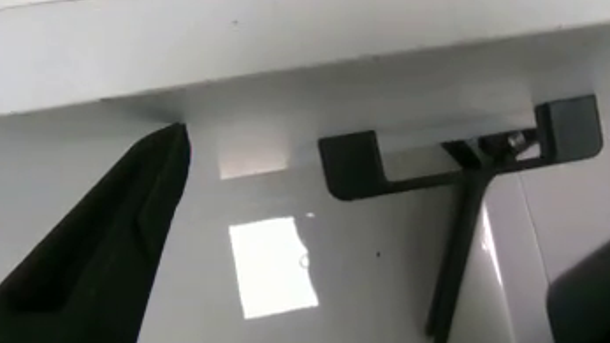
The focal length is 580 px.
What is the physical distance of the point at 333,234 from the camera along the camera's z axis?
0.699 meters

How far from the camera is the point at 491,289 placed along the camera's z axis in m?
0.410

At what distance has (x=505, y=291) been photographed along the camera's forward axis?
0.403 metres

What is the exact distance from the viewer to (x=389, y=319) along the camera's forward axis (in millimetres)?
701

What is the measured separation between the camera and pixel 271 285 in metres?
0.698

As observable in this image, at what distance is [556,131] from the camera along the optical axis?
210 millimetres

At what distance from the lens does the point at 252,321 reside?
0.695 m

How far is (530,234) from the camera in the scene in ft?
1.310

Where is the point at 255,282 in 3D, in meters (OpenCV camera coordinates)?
(-0.056, 0.134, 0.692)

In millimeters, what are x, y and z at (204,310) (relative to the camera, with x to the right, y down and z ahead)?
(-116, 166, 693)

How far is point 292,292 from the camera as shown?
0.690 metres
